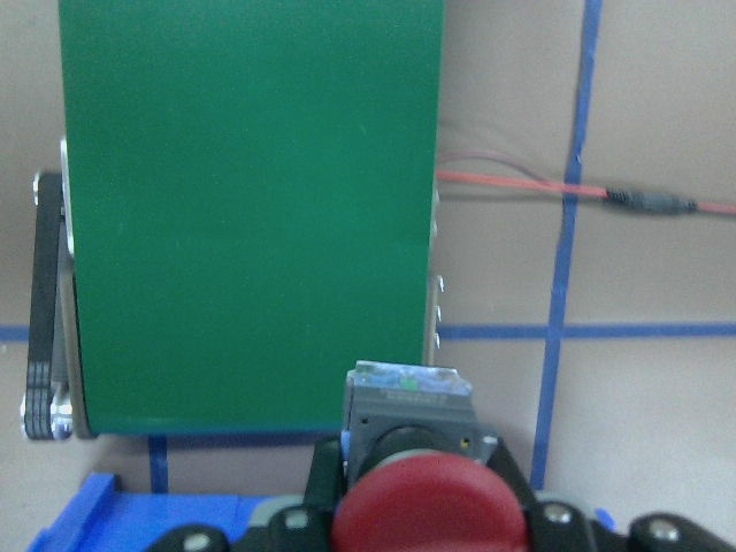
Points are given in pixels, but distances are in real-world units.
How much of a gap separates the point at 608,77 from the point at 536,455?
9.22 inches

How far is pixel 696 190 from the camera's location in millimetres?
322

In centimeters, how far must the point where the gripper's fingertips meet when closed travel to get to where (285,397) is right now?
9.7

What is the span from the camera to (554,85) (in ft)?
0.983

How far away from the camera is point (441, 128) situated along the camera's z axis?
0.297 m

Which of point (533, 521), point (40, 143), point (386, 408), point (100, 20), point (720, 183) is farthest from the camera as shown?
point (720, 183)

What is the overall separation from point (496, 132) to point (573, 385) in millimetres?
165

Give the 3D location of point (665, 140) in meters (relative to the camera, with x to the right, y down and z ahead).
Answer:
(0.173, -0.079, 0.313)

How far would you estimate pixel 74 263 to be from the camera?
0.724 feet

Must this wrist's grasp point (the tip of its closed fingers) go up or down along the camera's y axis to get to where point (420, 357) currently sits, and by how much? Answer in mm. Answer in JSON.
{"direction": "up", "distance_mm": 20}

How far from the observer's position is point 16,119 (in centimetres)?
27.1

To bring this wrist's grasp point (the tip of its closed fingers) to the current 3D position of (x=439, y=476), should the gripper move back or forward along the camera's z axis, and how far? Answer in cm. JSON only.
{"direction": "back", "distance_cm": 4.5}

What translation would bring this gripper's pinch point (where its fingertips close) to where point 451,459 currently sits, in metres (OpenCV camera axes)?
(0.006, -0.017, -0.041)

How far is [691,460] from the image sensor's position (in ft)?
1.181

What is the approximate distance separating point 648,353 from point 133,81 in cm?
32.5

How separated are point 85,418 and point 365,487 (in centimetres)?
17.0

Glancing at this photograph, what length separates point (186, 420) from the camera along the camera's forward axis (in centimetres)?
23.9

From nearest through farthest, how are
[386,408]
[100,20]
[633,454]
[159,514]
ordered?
1. [386,408]
2. [100,20]
3. [159,514]
4. [633,454]

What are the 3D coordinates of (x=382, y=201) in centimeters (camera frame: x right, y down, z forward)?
(0.5, -3.2, 22.9)

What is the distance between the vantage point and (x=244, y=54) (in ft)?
0.693

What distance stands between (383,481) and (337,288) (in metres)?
0.126

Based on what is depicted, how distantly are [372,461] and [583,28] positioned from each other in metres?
0.271

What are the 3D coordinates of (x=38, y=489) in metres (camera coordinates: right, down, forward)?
(-0.194, 0.125, 0.311)

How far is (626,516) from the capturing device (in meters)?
0.363

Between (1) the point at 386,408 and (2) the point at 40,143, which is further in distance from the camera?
(2) the point at 40,143

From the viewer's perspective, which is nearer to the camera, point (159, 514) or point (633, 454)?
point (159, 514)
